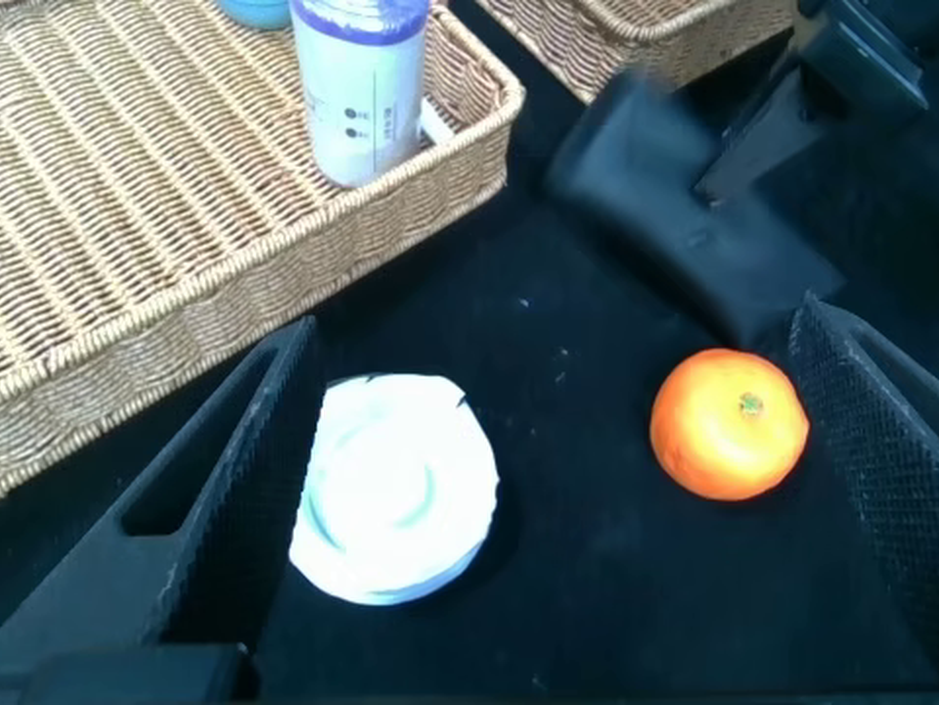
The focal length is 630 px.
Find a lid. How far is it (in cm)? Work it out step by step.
Position in the image: (394, 488)
Opposite edges: (374, 604), (427, 377)
Apparent size = √((427 − 374)² + (604 − 377)²) = 233 px
True size ≈ 10.2 cm
Distance = focal length × true size ÷ apparent size = 630 × 10.2 ÷ 233 = 27.6 cm
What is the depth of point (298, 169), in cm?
37.7
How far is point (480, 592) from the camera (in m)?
0.294
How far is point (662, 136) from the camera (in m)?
0.304
